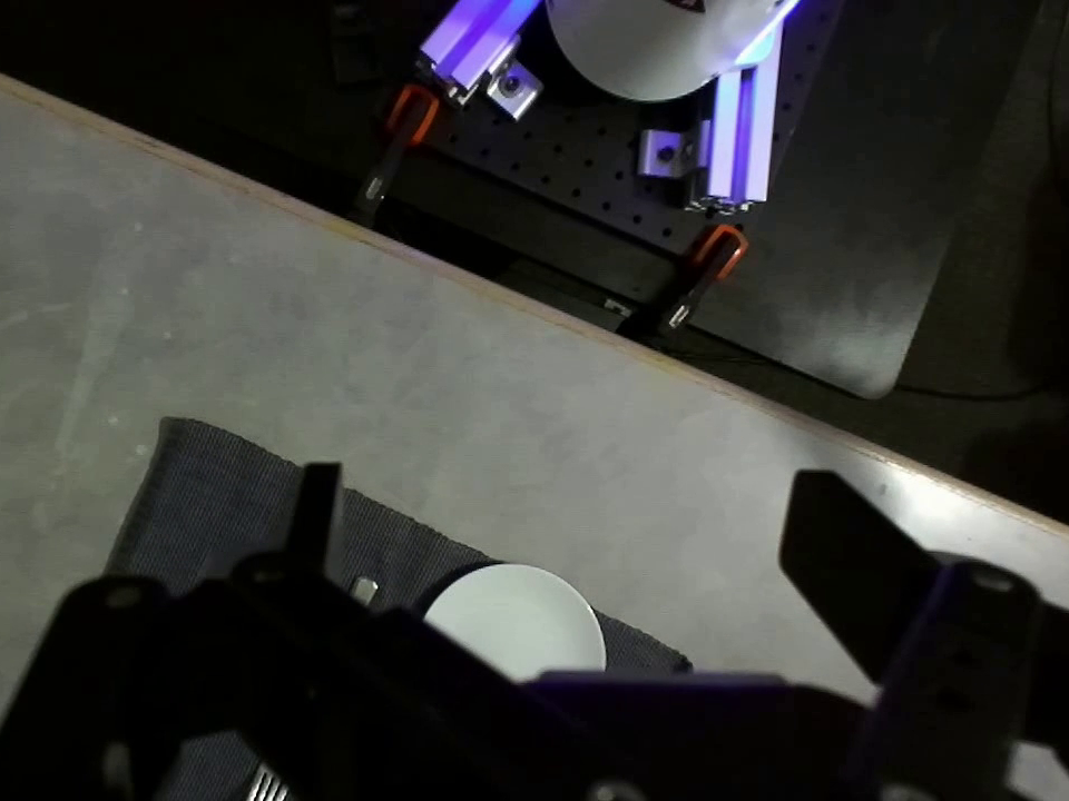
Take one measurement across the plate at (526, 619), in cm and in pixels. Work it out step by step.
Physical size ≈ 12.6 cm
Edge pixels: (456, 576), (598, 670)
Size in pixels = √((598 − 456)² + (670 − 576)²) = 170 px
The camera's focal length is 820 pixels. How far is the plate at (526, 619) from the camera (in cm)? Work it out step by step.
Distance = focal length × physical size / size in pixels = 820 × 12.6 / 170 = 60.8 cm
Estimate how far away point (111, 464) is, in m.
0.594
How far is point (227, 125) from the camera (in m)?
0.627
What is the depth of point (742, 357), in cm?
67.5
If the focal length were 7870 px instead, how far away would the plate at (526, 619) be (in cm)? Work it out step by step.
Distance = focal length × physical size / size in pixels = 7870 × 12.6 / 170 = 583.3 cm
